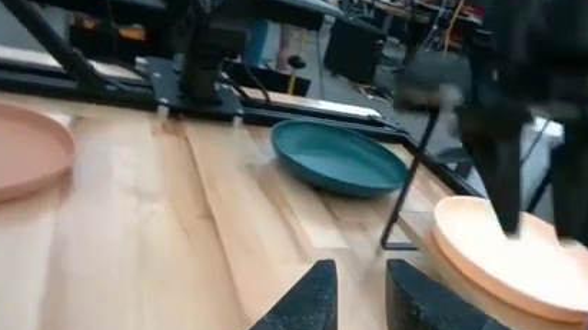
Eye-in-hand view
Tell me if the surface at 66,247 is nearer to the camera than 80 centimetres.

yes

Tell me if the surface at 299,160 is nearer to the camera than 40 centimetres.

no

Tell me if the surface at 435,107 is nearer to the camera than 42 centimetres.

yes

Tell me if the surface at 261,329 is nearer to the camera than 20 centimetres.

yes

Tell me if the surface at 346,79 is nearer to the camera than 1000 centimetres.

yes

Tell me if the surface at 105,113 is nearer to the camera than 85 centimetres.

yes

